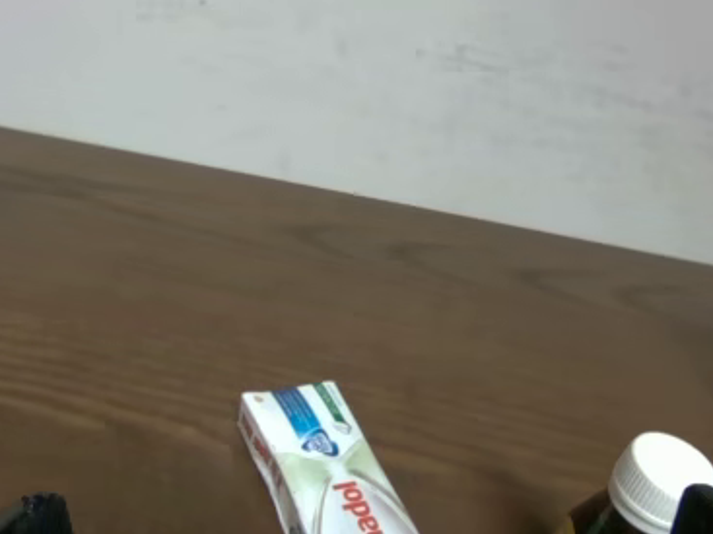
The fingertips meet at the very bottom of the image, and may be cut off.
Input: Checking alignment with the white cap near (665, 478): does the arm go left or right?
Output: right
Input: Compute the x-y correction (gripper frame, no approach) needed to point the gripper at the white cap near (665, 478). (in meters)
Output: right by 0.100 m; down by 0.070 m
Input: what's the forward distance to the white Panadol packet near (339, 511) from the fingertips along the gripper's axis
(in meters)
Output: 0.127 m
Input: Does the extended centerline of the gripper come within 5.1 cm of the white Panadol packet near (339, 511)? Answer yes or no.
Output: no
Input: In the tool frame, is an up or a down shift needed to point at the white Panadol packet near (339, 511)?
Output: down
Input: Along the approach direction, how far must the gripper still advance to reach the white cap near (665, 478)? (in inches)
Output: 3.4 in
